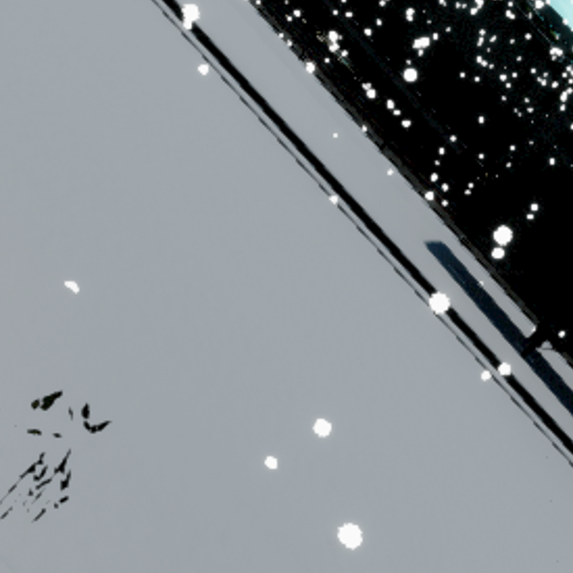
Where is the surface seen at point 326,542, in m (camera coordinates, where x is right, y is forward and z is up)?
(0.32, 5.05, -1.99)

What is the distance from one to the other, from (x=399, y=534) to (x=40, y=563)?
11.4ft

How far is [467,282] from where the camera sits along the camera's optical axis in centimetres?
1656

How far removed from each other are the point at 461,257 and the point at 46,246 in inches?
686

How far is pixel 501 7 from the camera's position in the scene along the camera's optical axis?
40.6 m

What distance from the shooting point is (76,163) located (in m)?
6.68

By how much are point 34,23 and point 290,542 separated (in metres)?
6.76

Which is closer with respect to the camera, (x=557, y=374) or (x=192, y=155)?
(x=192, y=155)

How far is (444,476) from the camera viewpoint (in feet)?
24.9

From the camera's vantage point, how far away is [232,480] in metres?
4.83

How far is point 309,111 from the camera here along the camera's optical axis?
16.7 m

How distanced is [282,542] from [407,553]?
1634 mm

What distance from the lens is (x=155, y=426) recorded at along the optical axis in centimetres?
470

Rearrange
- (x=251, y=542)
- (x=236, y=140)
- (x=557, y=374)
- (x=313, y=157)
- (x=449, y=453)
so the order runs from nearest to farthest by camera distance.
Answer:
(x=251, y=542) < (x=449, y=453) < (x=236, y=140) < (x=313, y=157) < (x=557, y=374)

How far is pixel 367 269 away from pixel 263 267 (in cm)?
377

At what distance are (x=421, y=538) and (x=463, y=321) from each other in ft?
24.6

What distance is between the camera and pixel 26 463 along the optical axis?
376 centimetres

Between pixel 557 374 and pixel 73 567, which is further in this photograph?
pixel 557 374

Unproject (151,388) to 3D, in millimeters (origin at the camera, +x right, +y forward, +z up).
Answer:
(-944, 4961, -749)

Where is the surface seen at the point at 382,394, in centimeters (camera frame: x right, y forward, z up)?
(120, 799, -133)

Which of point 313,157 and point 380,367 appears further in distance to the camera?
point 313,157

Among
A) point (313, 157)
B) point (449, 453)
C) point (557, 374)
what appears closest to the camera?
point (449, 453)

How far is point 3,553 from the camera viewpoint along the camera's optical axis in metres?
3.29
